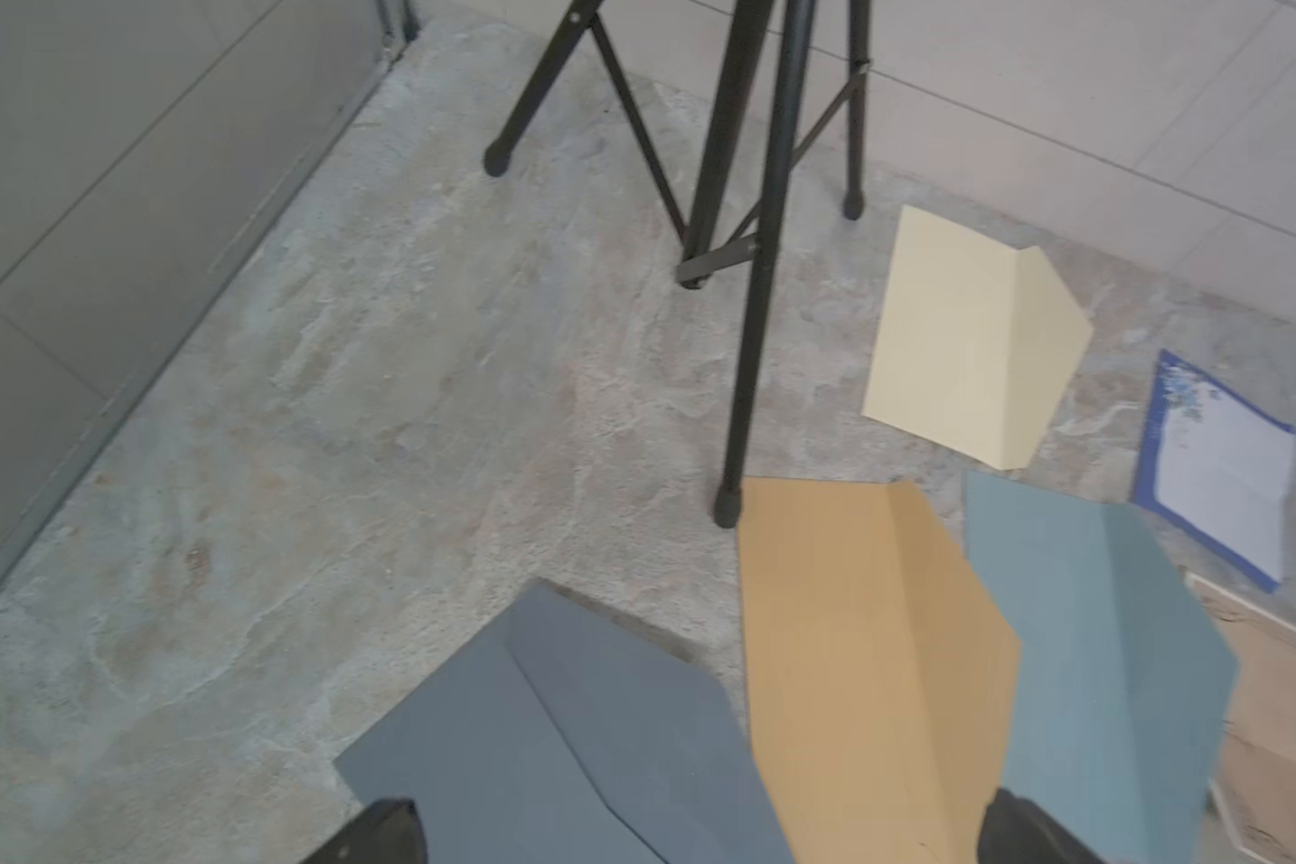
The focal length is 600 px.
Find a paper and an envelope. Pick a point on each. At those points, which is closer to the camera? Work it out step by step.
Paper: pixel (983, 327), depth ≈ 48.6 cm
Envelope: pixel (610, 862), depth ≈ 29.7 cm
Comparison: 29.7 < 48.6
Answer: envelope
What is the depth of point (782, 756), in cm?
33.2
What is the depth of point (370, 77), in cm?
47.8
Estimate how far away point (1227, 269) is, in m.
0.55
